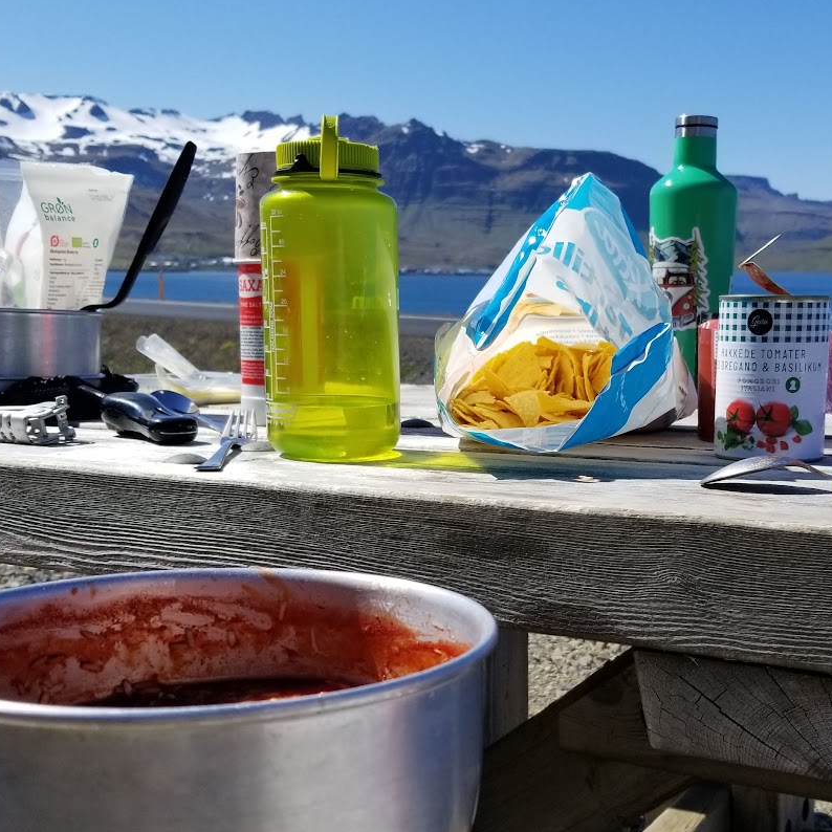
- Need depth of the blue and white chip bag at [572, 311] from the camera. Report lengths in cm.
- I'd say 120.5 cm.
- How far is the blue and white chip bag at [572, 311] to the green plastic water bottle at [330, 301]? Report lengths in cm.
- That's roughly 17.9 cm.
- Which is the more faraway one, the green plastic water bottle at [330, 301] or pixel [736, 681]?
- Probably the green plastic water bottle at [330, 301].
- Range to pixel [329, 442]? Report lengths in cm.
- Approximately 114.4 cm.
- Estimate the real-world distance between pixel [352, 611] and pixel [736, 681]. Report lengths in cm.
- The distance is about 21.9 cm.
